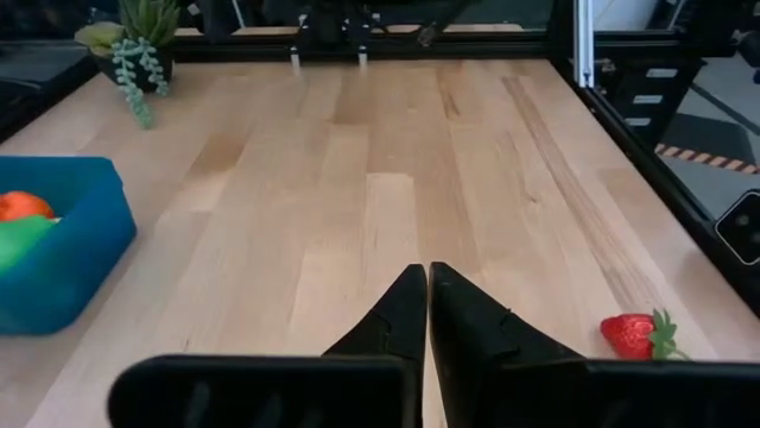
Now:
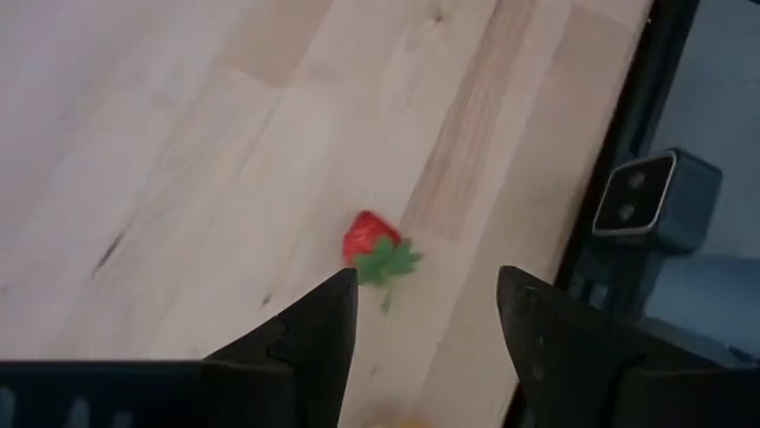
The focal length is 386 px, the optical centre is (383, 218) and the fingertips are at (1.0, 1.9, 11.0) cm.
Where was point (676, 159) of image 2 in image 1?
[757, 194]
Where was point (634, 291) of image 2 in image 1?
out of view
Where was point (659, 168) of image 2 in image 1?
[751, 204]
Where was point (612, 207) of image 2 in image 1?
[742, 242]
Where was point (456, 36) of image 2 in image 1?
[551, 204]
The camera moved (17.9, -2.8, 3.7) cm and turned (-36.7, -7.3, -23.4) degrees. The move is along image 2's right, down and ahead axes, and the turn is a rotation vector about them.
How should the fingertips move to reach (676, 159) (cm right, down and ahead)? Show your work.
In image 1: (757, 194)
Lens distortion: small
With the camera's turn undone = (757, 194) rotated by (36.7, 7.3, 23.4) degrees = (958, 116)
Disparity in x = 958 − 676 = 282 px
Pixels from centre = 958 − 383 = 575 px
Depth = (focal length × move right − pixels from centre × move ahead) / disparity = (386 × 17.9 − 575 × 3.7) / 282 = (6909.4 − 2127.5) / 282 = 4781.9 / 282 = 17.0 cm
Right of the camera ≈ 13.1 cm
Down from the camera ≈ -2.6 cm
Offset = (right, down, depth) − fingertips = (13.1, -2.6, 17.0) − (1.0, 1.9, 11.0) = (12.1, -4.5, 6.0) cm
Between the fingers? no
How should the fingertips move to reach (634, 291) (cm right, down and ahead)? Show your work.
In image 1: out of view, so can't triangulate
Depth ≈ 18.0 cm
Right of the camera = (x − centre x) × depth / focal length = (634 − 383) × 18.0 / 386 = 11.7 cm
Down from the camera = (y − centre y) × depth / focal length = (291 − 218) × 18.0 / 386 = 3.4 cm
Offset = (right, down, depth) − fingertips = (11.7, 3.4, 18.0) − (1.0, 1.9, 11.0) = (10.7, 1.5, 7.0) cm
Between the fingers? no
